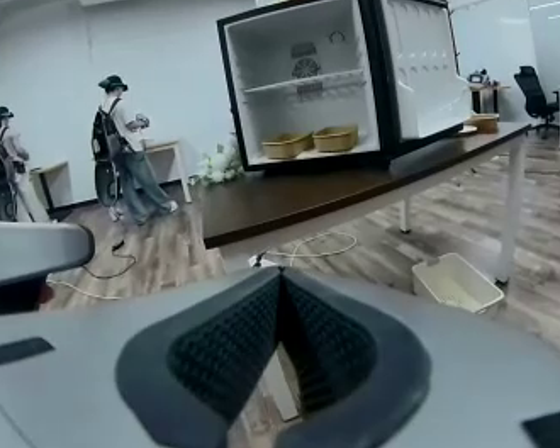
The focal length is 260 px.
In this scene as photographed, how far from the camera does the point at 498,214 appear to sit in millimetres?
1563

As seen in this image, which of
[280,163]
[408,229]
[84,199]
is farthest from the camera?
[84,199]

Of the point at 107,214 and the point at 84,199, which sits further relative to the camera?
the point at 84,199

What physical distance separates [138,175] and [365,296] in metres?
3.02

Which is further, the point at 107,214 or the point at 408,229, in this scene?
the point at 107,214

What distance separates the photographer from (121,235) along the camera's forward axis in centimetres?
242.3

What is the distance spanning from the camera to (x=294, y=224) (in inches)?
20.45

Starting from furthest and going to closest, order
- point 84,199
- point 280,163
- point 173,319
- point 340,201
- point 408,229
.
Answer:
1. point 84,199
2. point 408,229
3. point 280,163
4. point 340,201
5. point 173,319

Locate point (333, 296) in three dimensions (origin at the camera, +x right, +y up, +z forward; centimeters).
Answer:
(1.9, -2.7, 9.6)

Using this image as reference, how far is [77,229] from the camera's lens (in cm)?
13.1

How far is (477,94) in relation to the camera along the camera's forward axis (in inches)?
126.99

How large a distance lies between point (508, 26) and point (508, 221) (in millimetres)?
4352

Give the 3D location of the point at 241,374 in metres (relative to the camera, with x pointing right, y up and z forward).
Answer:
(-0.015, -0.059, 0.100)

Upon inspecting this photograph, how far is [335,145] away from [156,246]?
76.18 inches

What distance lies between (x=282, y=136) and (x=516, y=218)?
107.4 cm

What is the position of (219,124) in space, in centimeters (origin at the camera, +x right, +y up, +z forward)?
(-88.0, 138.1, 341.2)

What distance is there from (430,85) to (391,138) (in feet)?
0.75

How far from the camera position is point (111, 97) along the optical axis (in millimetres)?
2377

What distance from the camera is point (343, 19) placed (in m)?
0.60

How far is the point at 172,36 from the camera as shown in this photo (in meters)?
2.80

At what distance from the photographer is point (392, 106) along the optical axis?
0.55m

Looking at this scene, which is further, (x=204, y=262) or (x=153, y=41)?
(x=153, y=41)

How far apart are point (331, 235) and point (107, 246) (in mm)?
1998
